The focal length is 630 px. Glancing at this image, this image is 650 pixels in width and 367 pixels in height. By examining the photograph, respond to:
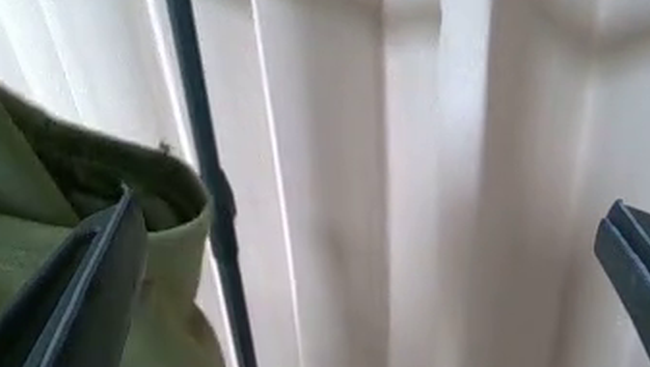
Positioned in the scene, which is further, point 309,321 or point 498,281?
point 309,321

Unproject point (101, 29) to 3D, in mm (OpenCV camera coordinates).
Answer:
(-281, -191, 809)

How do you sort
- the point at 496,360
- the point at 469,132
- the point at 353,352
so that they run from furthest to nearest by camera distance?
the point at 353,352 → the point at 496,360 → the point at 469,132

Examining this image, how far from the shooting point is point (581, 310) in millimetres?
594

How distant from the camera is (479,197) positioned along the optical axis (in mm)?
579

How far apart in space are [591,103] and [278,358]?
64.2cm

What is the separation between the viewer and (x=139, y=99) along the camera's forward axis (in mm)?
813

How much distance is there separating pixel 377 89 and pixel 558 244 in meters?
0.246

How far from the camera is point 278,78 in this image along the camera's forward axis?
2.192 feet

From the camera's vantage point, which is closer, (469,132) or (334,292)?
(469,132)

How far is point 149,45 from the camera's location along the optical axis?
0.768m

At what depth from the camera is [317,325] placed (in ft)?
2.906

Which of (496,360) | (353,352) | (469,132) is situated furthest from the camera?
(353,352)

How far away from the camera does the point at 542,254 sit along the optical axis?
61.5 cm

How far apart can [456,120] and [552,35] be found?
98 millimetres

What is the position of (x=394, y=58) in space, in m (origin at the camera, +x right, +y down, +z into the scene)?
(0.070, -0.123, 0.637)

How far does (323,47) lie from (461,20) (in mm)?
198

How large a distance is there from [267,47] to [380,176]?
0.196 meters

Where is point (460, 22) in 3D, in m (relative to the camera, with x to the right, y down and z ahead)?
(0.104, -0.122, 0.491)

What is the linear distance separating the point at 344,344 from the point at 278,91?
0.416 metres

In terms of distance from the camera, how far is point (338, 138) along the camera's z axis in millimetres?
716

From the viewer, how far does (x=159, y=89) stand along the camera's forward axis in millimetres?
782

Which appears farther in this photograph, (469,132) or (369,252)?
(369,252)
